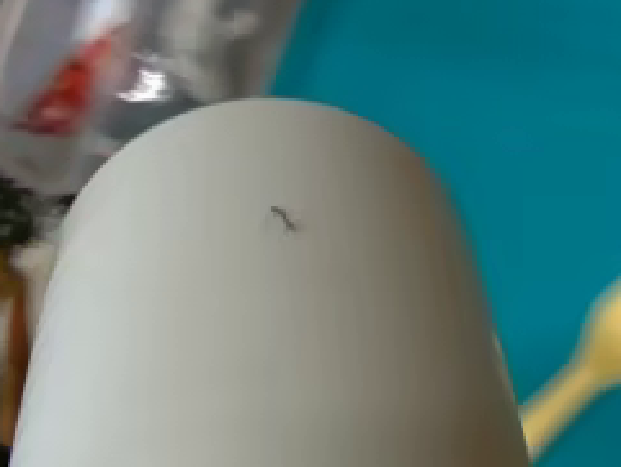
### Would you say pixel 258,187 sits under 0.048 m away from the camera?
No

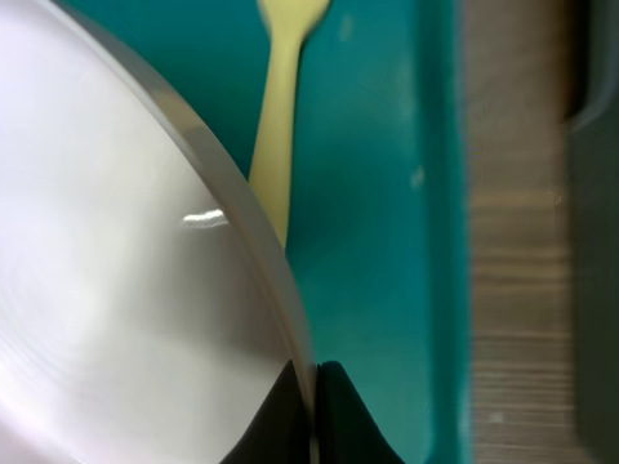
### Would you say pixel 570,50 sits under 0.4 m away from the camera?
Yes

